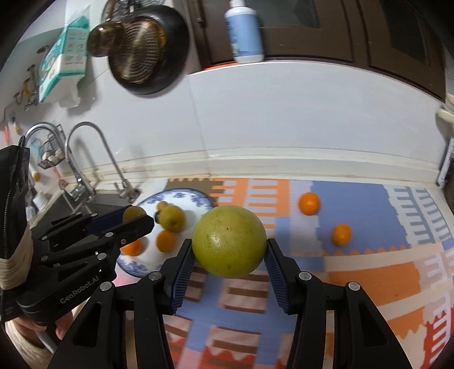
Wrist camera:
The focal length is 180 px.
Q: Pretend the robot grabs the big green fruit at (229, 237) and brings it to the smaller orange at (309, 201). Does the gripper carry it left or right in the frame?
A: right
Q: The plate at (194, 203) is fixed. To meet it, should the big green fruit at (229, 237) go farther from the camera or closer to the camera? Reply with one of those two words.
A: farther
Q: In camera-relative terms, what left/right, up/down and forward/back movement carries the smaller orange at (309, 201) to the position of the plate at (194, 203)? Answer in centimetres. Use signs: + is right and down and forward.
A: (-20.2, 0.5, 7.8)
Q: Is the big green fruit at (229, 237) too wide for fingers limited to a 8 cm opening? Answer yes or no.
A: no
